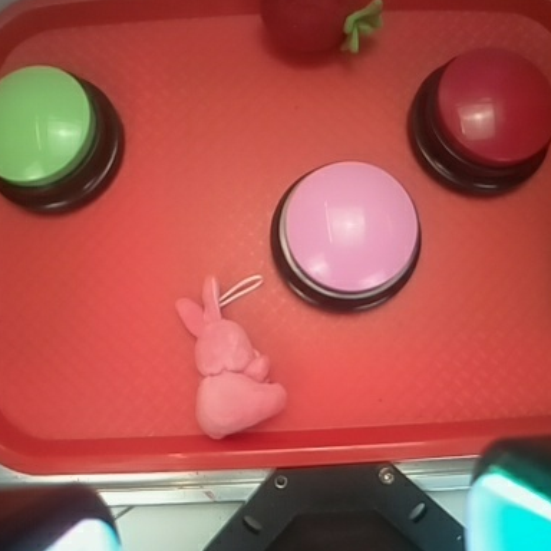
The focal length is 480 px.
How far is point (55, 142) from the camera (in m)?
0.27
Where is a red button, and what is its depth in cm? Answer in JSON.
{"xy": [485, 114], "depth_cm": 26.2}
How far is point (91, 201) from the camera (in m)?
0.30
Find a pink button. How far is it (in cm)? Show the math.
Pixel: (346, 231)
Edges: (347, 161), (347, 307)
Apparent size = 307 - 161 = 146 px
Physical size: about 8.2 cm
Depth = focal length * physical size / apparent size = 480 * 8.2 / 146 = 27.0 cm
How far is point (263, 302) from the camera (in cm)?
29.1
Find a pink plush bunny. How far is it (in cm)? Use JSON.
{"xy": [231, 369], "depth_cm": 27.3}
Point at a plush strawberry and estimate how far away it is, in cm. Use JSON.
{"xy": [312, 22], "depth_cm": 27.5}
